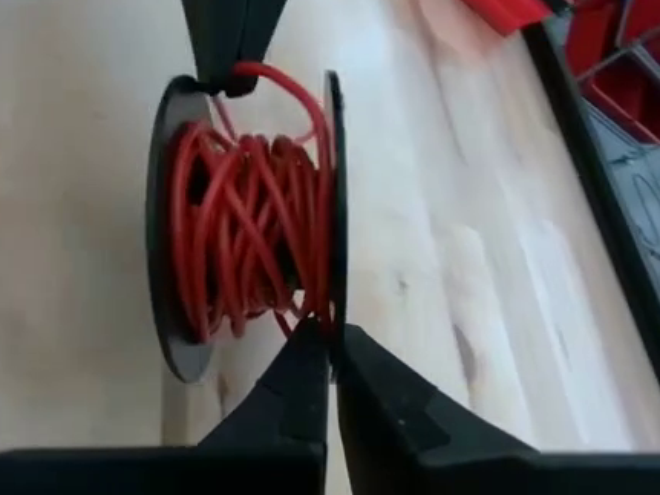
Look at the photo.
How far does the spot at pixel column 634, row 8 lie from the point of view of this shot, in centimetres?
Around 262cm

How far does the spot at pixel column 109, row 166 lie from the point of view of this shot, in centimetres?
Around 14cm

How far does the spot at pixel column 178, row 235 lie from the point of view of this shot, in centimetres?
Around 9cm

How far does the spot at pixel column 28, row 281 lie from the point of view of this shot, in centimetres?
Around 11cm

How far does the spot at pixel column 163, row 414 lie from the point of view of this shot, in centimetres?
Around 12cm

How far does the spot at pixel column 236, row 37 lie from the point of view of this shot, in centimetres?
Around 10cm

